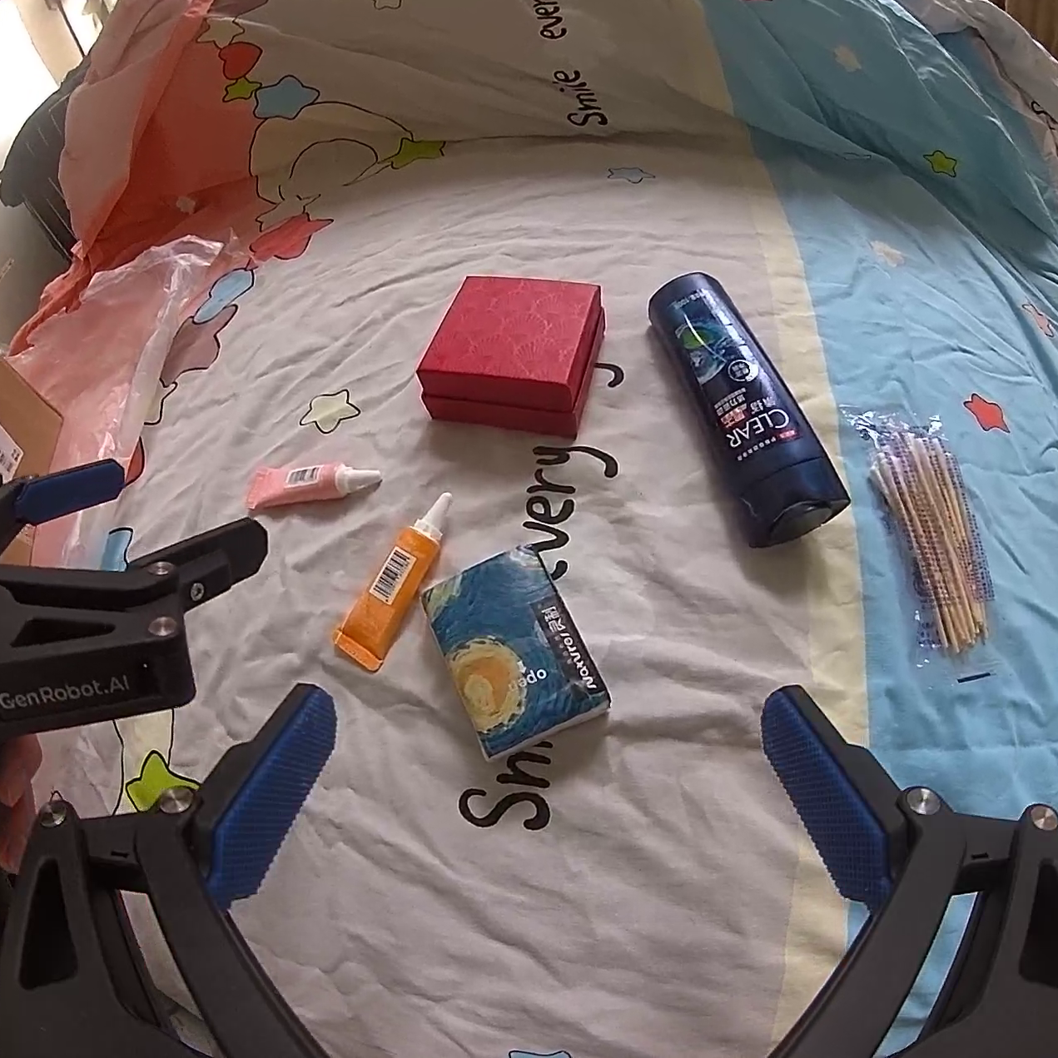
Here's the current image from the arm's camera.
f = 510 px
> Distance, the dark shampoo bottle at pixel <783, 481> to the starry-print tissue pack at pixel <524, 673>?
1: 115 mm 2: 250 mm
1
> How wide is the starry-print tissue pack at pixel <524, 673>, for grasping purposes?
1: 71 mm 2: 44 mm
2
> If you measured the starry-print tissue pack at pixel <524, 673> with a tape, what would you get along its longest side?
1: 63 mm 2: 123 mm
1
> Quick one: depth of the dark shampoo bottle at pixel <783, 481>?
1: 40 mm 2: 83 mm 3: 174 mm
3
